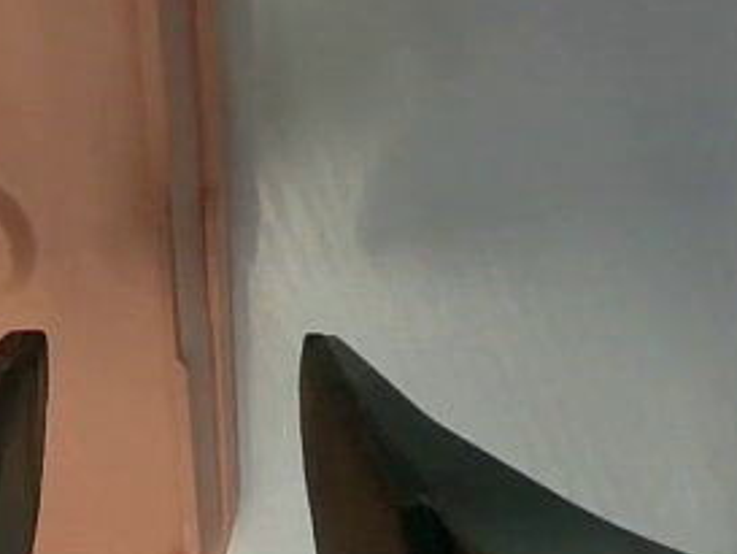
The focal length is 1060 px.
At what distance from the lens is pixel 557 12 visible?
13.9 centimetres

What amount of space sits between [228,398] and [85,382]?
24mm

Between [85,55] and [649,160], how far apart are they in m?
0.08

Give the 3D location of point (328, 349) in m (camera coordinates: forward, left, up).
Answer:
(0.137, 0.006, -0.009)

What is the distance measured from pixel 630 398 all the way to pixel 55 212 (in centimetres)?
9.2

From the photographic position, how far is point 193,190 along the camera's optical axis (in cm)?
15.5

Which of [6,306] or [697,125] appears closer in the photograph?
[697,125]

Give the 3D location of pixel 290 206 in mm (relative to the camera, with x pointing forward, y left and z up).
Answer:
(160, 12, 11)

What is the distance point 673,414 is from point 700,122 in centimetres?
4.8

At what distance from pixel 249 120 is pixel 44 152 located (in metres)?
0.03

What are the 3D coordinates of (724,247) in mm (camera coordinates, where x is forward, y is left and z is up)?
(155, -48, 4)

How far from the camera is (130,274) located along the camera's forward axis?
0.529 feet

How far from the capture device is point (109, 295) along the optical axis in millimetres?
164

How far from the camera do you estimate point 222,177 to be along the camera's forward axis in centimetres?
15.8

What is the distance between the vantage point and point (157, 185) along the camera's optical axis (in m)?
0.15

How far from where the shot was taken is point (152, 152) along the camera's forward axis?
148 mm

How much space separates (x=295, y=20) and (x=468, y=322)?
0.05m

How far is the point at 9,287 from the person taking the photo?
16.7cm

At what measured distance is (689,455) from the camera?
0.17 meters
